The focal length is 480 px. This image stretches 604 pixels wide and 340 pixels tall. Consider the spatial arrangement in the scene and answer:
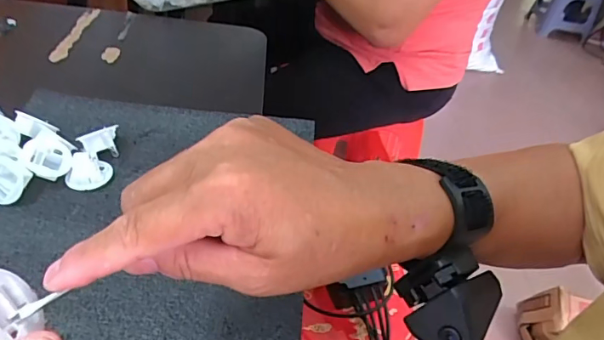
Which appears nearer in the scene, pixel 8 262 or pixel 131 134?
pixel 8 262

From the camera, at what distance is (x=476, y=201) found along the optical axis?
0.243 meters

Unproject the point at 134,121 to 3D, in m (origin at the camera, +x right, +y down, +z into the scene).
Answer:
(-0.144, -0.042, 0.414)

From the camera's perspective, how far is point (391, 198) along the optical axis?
0.222 m

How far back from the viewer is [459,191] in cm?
24.2

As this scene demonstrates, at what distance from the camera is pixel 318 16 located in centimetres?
100.9

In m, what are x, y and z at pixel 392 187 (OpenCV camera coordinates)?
(0.043, 0.008, 0.228)

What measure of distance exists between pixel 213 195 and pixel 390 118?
839 millimetres

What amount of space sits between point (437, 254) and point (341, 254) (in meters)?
0.067

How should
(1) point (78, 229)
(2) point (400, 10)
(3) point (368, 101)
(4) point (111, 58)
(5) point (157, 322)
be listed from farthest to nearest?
(3) point (368, 101) > (2) point (400, 10) > (4) point (111, 58) > (1) point (78, 229) > (5) point (157, 322)

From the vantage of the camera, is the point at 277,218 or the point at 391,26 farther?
the point at 391,26

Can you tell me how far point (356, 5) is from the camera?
80.3 centimetres

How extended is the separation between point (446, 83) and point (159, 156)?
0.718 m

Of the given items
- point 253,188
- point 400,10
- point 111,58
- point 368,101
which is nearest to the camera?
point 253,188

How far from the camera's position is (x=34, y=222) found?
0.326 m

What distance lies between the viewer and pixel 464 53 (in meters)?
0.935

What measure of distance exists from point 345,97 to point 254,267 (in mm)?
746

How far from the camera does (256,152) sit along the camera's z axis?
0.643 ft

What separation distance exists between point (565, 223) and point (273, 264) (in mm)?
210

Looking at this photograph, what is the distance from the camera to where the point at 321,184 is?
0.203m

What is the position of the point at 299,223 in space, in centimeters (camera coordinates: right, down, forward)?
(-0.1, 2.1, 18.9)

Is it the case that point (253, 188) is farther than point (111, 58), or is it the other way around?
point (111, 58)

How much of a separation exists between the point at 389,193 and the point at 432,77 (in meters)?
0.778
